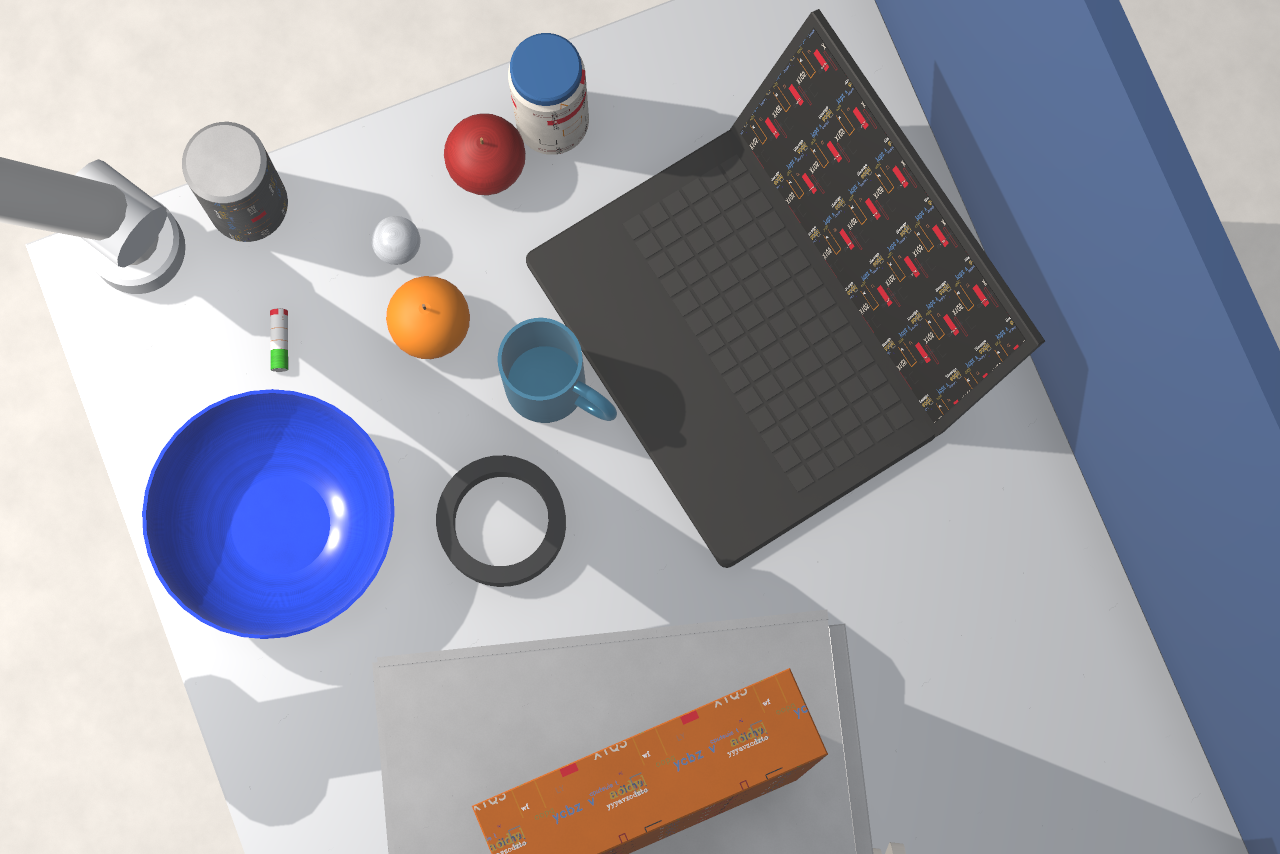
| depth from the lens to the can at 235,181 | 1.9 meters |
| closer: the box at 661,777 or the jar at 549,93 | The box |
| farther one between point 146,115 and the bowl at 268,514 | Point 146,115 |
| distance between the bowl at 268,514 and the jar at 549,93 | 0.4 meters |
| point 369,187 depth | 2.0 meters |
